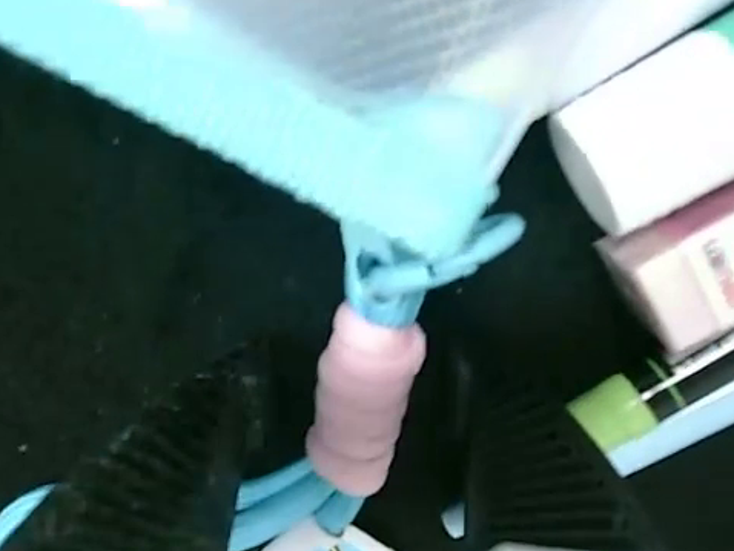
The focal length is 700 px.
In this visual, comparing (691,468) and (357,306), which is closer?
(357,306)

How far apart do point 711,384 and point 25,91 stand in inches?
4.56

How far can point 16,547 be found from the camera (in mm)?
81

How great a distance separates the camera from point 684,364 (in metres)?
0.11

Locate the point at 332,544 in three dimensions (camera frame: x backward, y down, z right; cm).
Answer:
(-13.6, 5.2, -0.7)

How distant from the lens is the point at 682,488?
0.14 m

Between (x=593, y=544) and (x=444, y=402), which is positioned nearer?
(x=593, y=544)

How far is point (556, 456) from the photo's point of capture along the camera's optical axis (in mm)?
99

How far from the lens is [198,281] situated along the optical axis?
0.379ft

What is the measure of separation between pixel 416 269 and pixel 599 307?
1.65 inches

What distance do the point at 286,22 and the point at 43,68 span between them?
0.118 ft

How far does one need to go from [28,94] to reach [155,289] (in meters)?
0.04

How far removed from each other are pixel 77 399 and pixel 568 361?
0.289 ft

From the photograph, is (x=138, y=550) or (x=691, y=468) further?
(x=691, y=468)

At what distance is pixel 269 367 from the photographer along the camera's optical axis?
118 mm

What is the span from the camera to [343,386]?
10.4cm

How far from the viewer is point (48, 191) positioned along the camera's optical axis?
0.353ft

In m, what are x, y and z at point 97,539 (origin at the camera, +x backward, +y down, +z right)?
(-0.084, 0.032, -0.033)

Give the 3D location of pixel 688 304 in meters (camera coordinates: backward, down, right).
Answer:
(-0.107, 0.004, 0.048)

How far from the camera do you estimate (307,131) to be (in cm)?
8.3

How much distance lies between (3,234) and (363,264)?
5.9 cm
